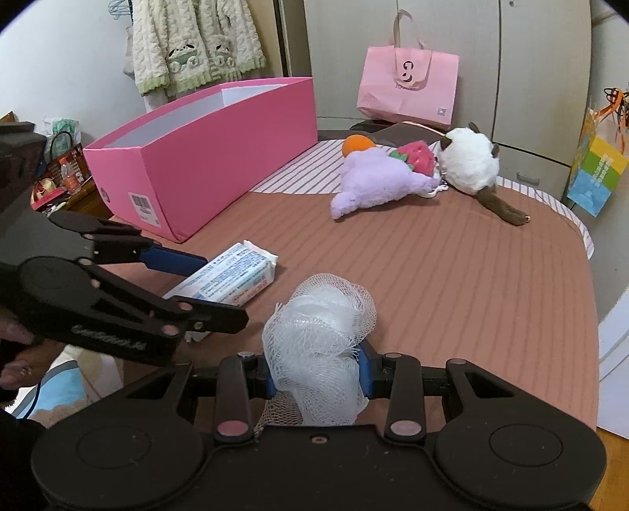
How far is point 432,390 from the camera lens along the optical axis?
8.6 cm

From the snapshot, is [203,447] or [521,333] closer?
[203,447]

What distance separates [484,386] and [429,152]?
297 millimetres

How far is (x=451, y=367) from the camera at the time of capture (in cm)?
8.5

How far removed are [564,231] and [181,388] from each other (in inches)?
15.84

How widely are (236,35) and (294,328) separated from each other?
4.347 feet

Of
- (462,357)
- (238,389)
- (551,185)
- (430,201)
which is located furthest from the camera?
(551,185)

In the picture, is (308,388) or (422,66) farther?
(422,66)

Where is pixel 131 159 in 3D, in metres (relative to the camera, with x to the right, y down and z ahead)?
(-0.170, -0.111, 0.215)

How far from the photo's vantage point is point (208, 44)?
0.825 m

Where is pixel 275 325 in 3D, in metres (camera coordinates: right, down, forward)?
(-0.018, 0.019, 0.126)

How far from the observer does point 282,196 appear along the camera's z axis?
324mm

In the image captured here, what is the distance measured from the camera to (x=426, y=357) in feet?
0.584

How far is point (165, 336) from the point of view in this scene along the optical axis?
0.115 meters

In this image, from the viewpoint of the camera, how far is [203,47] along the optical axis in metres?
0.808

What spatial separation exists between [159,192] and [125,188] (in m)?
0.076

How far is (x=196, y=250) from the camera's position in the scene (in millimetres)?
271

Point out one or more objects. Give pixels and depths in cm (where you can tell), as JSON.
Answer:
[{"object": "pink bag", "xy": [409, 87], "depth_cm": 74.9}, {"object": "white plush", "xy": [471, 165], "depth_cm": 28.0}, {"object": "strawberry plush", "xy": [416, 157], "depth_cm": 29.8}, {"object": "white mesh bath sponge", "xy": [320, 350]}]
